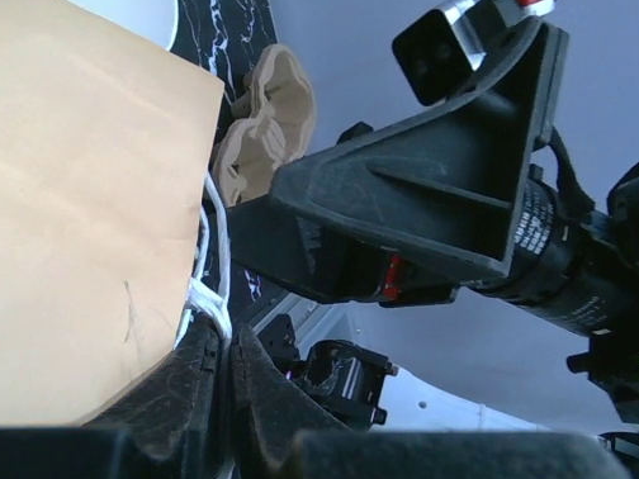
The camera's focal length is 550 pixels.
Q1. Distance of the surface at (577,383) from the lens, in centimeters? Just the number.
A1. 74.8

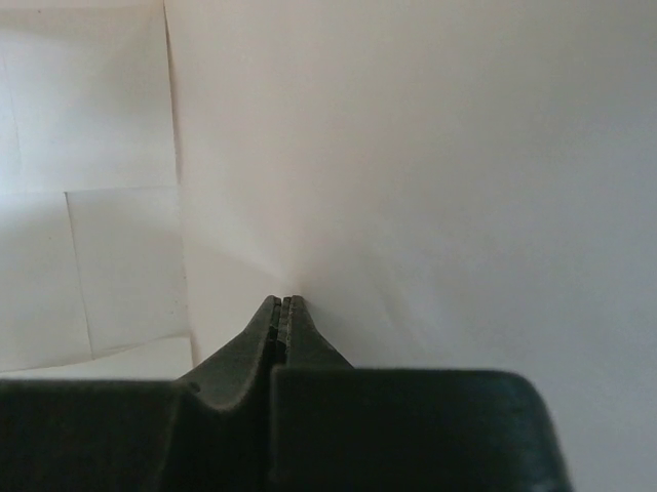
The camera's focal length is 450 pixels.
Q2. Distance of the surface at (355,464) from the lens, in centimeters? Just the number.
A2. 2.9

